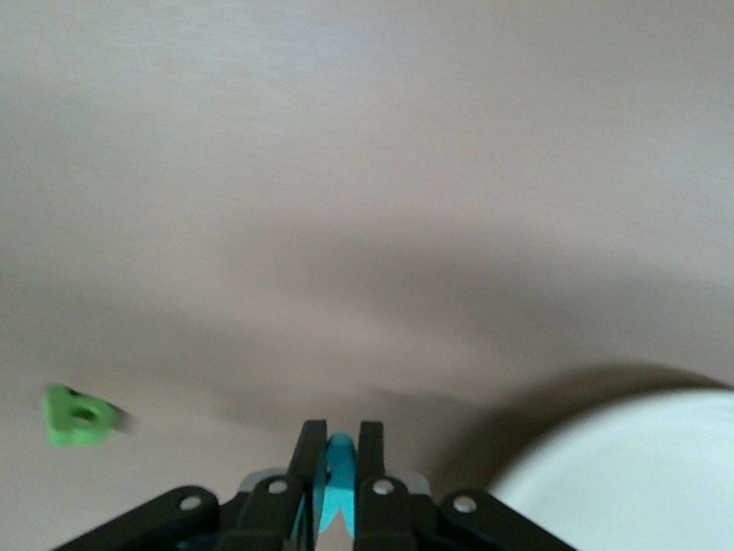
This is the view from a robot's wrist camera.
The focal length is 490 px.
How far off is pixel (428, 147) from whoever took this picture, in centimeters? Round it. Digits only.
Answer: 19
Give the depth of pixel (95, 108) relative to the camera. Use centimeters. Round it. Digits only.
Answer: 19
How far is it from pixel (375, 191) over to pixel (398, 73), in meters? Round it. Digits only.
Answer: 0.05
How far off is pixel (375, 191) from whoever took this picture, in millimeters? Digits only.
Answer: 198
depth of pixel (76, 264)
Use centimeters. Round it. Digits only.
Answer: 21
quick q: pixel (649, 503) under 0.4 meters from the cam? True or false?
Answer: True
